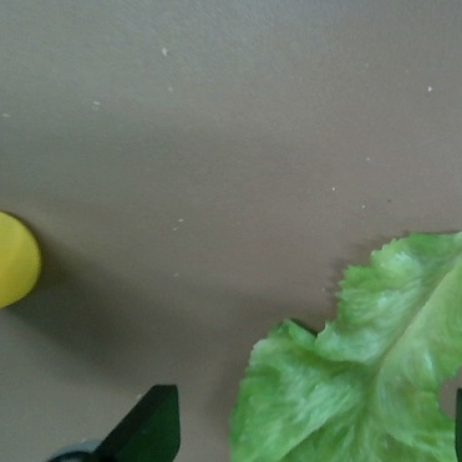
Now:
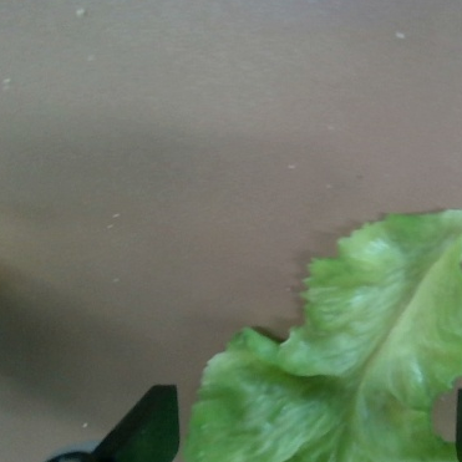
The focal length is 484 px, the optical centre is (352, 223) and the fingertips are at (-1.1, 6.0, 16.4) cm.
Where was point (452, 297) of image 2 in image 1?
[460, 302]
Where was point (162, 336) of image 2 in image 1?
[214, 323]
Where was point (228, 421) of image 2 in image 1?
[271, 395]
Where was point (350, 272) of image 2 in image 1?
[378, 278]
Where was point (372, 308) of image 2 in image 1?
[394, 308]
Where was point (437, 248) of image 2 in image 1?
[449, 262]
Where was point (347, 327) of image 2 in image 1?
[372, 323]
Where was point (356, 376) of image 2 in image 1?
[377, 363]
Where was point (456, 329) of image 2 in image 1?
out of view
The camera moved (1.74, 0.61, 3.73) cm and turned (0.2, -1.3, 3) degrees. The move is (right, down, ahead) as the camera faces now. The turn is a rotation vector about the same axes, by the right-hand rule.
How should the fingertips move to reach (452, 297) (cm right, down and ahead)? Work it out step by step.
Match in image 1: (460, 302)
Lens distortion: small
With the camera's turn undone = (460, 302) rotated by (-0.2, 1.3, -3) degrees = (476, 298)
Disparity in x = 476 - 452 = 24 px
Pixels from centre = 476 - 352 = 124 px
Depth = (focal length * move right - pixels from centre * move ahead) / disparity = (484 * 1.74 - 124 * 3.73) / 24 = (842.16 - 462.52) / 24 = 379.64 / 24 = 15.8 cm
Right of the camera = (x - centre x) * depth / focal length = (452 - 352) * 15.8 / 484 = 3.3 cm
Down from the camera = (y - centre y) * depth / focal length = (297 - 223) * 15.8 / 484 = 2.4 cm
From the fingertips = (right, down, depth) - fingertips = (3.3, 2.4, 15.8) - (-1.1, 6.0, 16.4) = (4.4, -3.6, -0.6) cm
Between the fingers? no
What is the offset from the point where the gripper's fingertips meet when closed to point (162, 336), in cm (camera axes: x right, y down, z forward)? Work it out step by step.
Match in image 1: (214, 323)
Lens distortion: small
With the camera's turn undone = (214, 323) rotated by (-0.2, 1.3, -3) degrees = (231, 331)
Disparity in x = 231 - 162 = 69 px
Pixels from centre = 231 - 352 = -121 px
Depth = (focal length * move right - pixels from centre * move ahead) / disparity = (484 * 1.74 - (-121) * 3.73) / 69 = (842.16 - (-451.33)) / 69 = 1293.49 / 69 = 18.7 cm
Right of the camera = (x - centre x) * depth / focal length = (162 - 352) * 18.7 / 484 = -7.3 cm
Down from the camera = (y - centre y) * depth / focal length = (336 - 223) * 18.7 / 484 = 4.4 cm
From the fingertips = (right, down, depth) - fingertips = (-7.3, 4.4, 18.7) - (-1.1, 6.0, 16.4) = (-6.2, -1.6, 2.3) cm
Between the fingers? no
